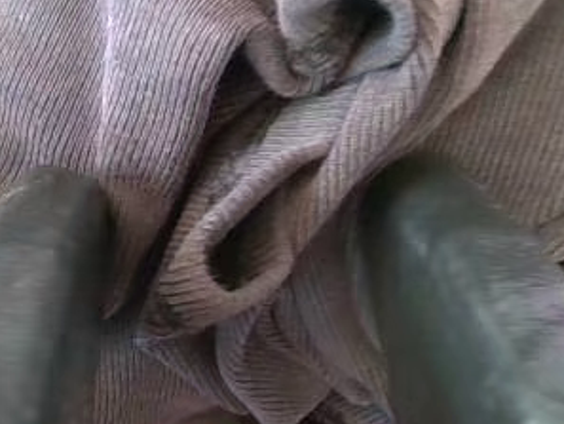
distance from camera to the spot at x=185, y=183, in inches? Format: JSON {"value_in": 3.5}
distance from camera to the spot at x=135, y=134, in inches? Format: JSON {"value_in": 3.4}
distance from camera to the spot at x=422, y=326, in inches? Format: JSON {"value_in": 2.9}
